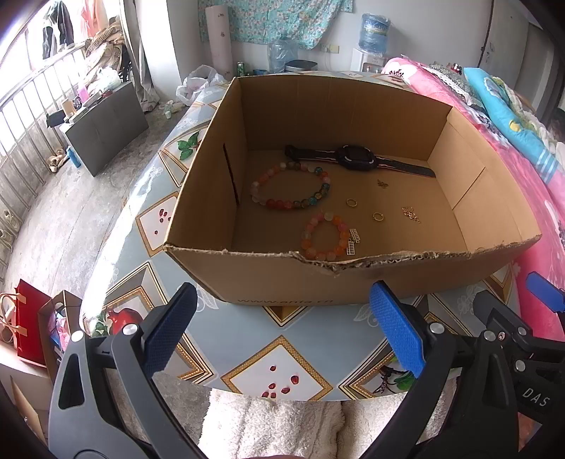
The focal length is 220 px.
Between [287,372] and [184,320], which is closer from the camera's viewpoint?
[184,320]

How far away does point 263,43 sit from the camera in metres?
1.468

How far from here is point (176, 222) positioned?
0.098 m

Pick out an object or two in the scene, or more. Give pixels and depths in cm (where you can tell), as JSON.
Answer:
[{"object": "small bead bracelet", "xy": [324, 237]}, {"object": "watch", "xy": [355, 158], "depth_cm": 26.9}, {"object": "gold rings", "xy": [351, 202]}, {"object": "large bead bracelet", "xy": [291, 186]}, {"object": "counter", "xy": [282, 353], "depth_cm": 16.0}, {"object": "cardboard box", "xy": [354, 279], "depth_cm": 11.0}]

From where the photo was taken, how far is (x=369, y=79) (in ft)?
1.672

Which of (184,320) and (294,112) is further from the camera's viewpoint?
(294,112)

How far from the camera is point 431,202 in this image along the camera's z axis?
250mm

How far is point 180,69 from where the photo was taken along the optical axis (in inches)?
49.02

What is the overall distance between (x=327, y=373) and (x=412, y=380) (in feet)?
0.284

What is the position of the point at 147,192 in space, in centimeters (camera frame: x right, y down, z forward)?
(-18.9, -4.3, 25.5)

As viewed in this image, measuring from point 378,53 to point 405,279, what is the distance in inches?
81.81

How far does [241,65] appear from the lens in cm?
157.4

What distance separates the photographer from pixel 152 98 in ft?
4.459

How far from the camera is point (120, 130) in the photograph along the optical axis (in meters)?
1.038

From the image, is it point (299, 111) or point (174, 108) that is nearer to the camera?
point (299, 111)

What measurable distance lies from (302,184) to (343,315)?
0.157 m

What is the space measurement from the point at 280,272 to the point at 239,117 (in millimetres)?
199

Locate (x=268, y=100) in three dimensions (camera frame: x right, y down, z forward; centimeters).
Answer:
(-2.0, -15.1, 23.4)
